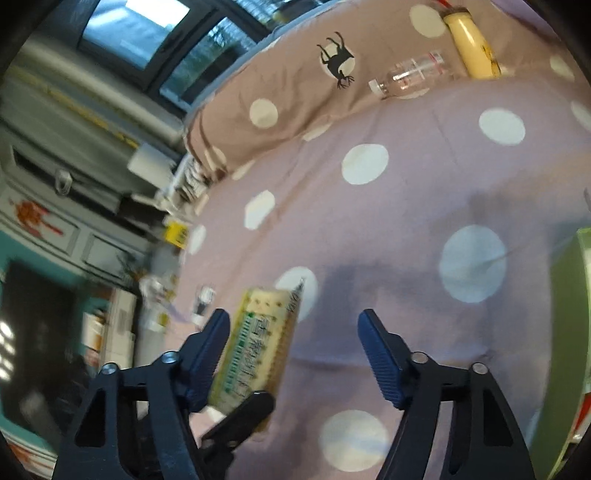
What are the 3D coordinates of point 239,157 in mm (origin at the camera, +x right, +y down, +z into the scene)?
(-140, -241, 536)

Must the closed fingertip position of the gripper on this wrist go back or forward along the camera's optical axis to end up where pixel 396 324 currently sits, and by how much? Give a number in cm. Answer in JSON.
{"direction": "forward", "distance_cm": 5.2}

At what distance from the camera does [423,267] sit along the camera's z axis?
18.4cm

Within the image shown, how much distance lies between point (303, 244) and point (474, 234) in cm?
20.1

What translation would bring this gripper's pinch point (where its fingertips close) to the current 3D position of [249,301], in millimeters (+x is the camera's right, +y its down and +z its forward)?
(-31, -3, 18)

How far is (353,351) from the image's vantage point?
0.641 ft

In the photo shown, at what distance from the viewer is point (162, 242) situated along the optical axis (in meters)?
2.082

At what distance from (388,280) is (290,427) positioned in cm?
18.8

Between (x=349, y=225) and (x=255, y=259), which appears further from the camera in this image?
(x=255, y=259)

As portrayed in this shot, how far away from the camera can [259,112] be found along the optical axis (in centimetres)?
42.6

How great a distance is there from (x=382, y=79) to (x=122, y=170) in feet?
4.691

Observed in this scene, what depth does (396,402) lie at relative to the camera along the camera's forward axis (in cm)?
6.0

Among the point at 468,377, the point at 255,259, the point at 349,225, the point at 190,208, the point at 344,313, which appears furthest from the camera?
the point at 190,208

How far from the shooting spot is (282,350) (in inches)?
5.01

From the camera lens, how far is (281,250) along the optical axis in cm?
30.9

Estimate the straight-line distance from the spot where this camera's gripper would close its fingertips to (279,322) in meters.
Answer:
0.012

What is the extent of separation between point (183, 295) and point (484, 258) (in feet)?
1.659

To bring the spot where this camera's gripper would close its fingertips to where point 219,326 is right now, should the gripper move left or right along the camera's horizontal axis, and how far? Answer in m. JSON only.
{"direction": "left", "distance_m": 0.037}

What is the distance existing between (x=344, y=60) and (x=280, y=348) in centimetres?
45.0

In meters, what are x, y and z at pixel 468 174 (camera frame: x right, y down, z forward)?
(0.185, -0.082, 0.178)

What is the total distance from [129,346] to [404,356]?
2.228 meters

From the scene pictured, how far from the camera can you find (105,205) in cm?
124.3

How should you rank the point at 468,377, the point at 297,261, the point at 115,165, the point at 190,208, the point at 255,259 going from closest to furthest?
the point at 468,377
the point at 297,261
the point at 255,259
the point at 190,208
the point at 115,165

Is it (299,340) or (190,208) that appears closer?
(299,340)

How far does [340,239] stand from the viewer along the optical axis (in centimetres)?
25.7

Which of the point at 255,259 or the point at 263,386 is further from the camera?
the point at 255,259

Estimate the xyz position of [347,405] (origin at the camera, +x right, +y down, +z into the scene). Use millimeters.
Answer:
(50, 143, 173)
